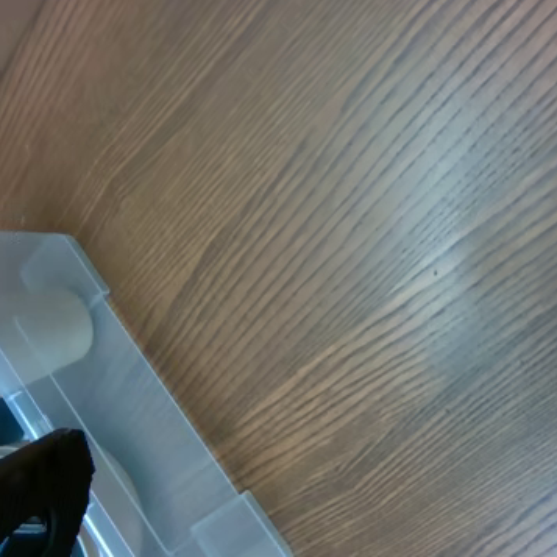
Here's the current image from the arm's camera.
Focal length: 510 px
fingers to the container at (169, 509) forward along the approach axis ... 24.6 centimetres
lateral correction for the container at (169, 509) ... Left
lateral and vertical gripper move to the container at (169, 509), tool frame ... Left 13.8 centimetres and down 30.3 centimetres
